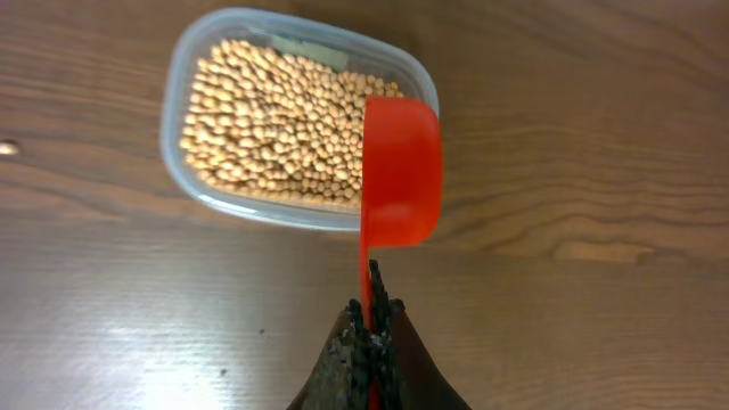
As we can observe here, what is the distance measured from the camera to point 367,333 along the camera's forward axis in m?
0.084

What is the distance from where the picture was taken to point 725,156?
40.0 cm

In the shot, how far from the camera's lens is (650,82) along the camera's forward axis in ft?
1.222

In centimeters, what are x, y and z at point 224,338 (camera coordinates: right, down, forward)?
(-10.5, 10.5, 28.4)

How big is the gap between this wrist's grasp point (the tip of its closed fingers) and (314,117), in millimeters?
184

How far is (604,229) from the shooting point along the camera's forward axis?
366 mm

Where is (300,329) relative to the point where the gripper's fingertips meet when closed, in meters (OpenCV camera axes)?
(-0.049, 0.068, 0.203)

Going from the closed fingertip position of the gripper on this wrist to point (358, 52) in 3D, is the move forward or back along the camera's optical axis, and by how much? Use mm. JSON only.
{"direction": "forward", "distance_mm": 137}

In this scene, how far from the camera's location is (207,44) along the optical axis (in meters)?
0.210

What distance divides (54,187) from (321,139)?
0.187 meters

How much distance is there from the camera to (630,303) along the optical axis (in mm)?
378

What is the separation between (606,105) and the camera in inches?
14.19

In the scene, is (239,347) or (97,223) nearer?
(97,223)

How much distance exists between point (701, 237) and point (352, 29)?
1.404 feet

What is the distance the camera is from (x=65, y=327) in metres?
0.257

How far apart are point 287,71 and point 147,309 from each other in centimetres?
19.9

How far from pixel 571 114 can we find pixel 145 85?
14.41 inches

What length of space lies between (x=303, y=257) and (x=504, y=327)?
199 mm

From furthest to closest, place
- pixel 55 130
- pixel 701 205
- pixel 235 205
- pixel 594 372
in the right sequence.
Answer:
pixel 701 205 > pixel 594 372 > pixel 55 130 > pixel 235 205

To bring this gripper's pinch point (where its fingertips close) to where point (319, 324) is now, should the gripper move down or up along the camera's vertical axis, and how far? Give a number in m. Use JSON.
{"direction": "down", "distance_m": 0.064}

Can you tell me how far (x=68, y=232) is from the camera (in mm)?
255

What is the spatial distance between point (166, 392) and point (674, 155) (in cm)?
52.4

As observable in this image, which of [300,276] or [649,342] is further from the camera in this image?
[649,342]

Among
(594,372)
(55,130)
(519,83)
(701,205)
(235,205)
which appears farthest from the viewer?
(701,205)

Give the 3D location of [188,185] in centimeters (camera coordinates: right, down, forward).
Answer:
(-9.6, -1.0, 20.5)

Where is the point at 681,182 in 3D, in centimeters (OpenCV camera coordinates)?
(34.0, -2.1, 38.8)

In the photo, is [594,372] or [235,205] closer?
[235,205]
